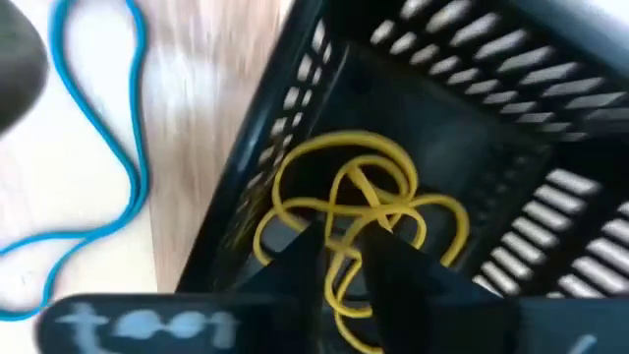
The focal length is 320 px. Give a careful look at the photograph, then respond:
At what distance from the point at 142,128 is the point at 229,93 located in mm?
33

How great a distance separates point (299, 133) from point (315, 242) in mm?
35

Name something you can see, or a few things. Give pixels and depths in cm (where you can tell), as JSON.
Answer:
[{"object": "tangled yellow band", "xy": [360, 211]}, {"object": "bin", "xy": [511, 128], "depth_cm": 10.8}]

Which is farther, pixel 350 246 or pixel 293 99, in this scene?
pixel 350 246

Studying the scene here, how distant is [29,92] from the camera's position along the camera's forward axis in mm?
105

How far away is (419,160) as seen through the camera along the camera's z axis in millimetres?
115

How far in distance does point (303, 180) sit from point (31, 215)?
0.104 m

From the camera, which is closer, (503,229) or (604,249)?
(604,249)

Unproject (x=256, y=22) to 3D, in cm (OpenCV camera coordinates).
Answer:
(-1.9, -5.1, 10.2)

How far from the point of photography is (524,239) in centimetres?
11.2

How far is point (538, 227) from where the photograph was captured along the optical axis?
0.359 feet

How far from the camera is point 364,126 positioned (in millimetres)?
110

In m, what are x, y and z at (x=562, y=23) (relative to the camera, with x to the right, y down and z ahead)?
(0.043, -0.027, 0.055)

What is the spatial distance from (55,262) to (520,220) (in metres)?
0.180

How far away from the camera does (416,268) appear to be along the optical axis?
0.071 m

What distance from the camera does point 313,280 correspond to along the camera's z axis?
2.60 inches

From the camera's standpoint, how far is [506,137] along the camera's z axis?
11.1cm

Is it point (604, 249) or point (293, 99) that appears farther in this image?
point (604, 249)
